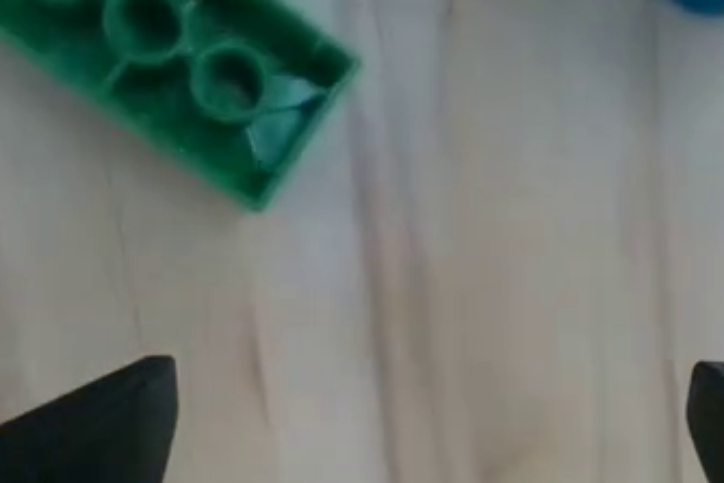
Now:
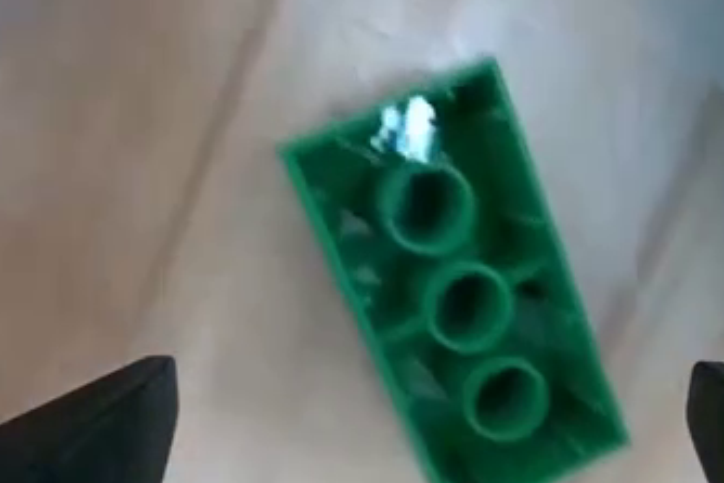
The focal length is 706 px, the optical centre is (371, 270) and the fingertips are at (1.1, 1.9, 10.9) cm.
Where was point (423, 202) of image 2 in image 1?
out of view
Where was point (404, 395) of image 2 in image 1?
[143, 116]
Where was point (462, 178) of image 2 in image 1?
out of view
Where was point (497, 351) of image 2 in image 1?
[200, 45]
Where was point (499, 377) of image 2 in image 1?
[218, 64]
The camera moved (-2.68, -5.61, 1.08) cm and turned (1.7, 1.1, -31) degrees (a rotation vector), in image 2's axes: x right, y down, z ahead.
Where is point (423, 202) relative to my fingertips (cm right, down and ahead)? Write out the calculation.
Match in image 1: out of view, so can't triangulate
Estimated depth ≈ 10.1 cm
Right of the camera = (x - centre x) × depth / focal length = (423 - 371) × 10.1 / 706 = 0.7 cm
Down from the camera = (y - centre y) × depth / focal length = (202 - 270) × 10.1 / 706 = -1.0 cm
From the fingertips = (right, down, depth) - fingertips = (0.7, -1.0, 10.1) - (1.1, 1.9, 10.9) = (-0.4, -2.9, -0.8) cm
Is that point where the fingertips would close? no
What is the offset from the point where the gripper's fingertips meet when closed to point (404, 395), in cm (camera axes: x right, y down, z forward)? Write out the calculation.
Match in image 1: (143, 116)
Lens distortion: small
Without the rotation = (143, 116) rotated by (-1.7, -1.1, 31) degrees = (237, 38)
Disparity in y = 38 - 395 = -357 px
Pixels from centre = 38 - 270 = -232 px
Depth = (focal length × move down - pixels from centre × move ahead) / disparity = (706 × (-5.61) - (-232) × 1.08) / (-357) = (-3960.66 - (-250.56)) / (-357) = -3710.1 / (-357) = 10.4 cm
Right of the camera = (x - centre x) × depth / focal length = (404 - 371) × 10.4 / 706 = 0.5 cm
Down from the camera = (y - centre y) × depth / focal length = (395 - 270) × 10.4 / 706 = 1.8 cm
From the fingertips = (right, down, depth) - fingertips = (0.5, 1.8, 10.4) - (1.1, 1.9, 10.9) = (-0.6, -0.1, -0.5) cm
Is that point where the fingertips would close? yes
